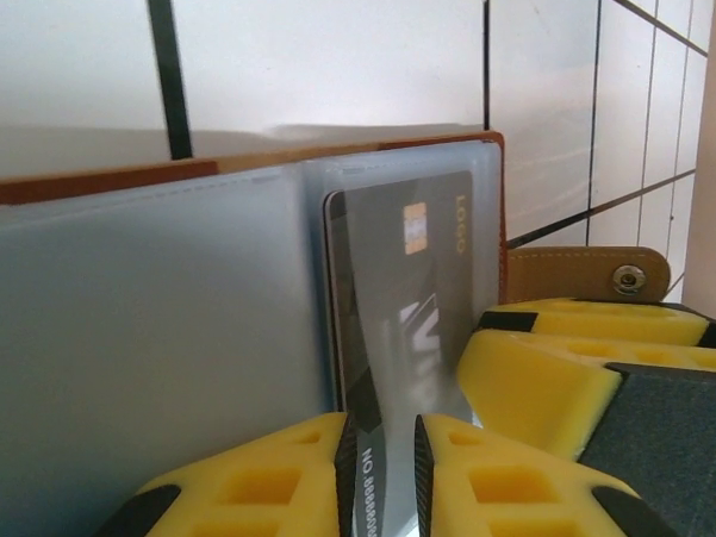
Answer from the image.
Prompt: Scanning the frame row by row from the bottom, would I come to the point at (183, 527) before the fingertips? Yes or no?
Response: Yes.

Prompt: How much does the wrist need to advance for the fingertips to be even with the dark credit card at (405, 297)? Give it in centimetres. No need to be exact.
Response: 2

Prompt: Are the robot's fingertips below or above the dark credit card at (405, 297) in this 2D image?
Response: Below.

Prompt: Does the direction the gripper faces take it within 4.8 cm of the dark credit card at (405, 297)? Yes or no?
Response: Yes.

